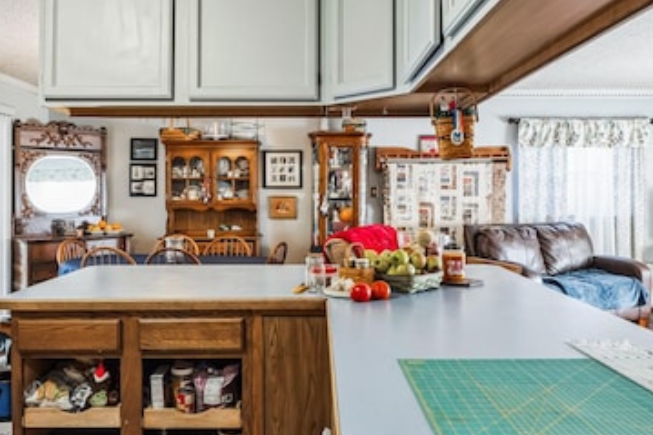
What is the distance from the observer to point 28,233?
5.66m

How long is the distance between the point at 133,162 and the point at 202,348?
474cm

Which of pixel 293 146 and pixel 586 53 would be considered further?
pixel 293 146

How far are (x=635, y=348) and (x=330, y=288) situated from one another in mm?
1007

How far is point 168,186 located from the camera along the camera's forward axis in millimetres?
5938

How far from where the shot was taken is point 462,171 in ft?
20.6

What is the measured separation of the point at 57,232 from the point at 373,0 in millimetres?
4722

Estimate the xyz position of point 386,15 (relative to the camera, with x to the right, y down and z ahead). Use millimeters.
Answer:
(224, -761, 2166)

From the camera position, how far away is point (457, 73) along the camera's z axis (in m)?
2.02

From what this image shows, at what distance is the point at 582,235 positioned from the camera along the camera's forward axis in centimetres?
601

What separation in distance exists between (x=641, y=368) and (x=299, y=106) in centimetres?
166

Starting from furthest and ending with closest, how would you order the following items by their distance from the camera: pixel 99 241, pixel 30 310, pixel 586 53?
pixel 99 241 → pixel 586 53 → pixel 30 310

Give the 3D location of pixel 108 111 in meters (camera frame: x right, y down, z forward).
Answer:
(-0.99, -0.48, 2.61)

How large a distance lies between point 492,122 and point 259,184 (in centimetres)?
265

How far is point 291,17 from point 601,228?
17.2ft

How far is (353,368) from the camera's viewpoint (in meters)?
1.24

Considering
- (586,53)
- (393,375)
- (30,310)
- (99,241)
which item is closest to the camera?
(393,375)

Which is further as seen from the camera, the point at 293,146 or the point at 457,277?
the point at 293,146

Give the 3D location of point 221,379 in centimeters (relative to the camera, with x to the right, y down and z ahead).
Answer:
(-39, 59, 219)

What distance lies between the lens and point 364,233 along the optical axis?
2460 mm

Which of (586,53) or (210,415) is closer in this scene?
(210,415)

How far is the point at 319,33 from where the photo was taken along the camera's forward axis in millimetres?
2407

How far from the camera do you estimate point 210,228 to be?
20.3 feet
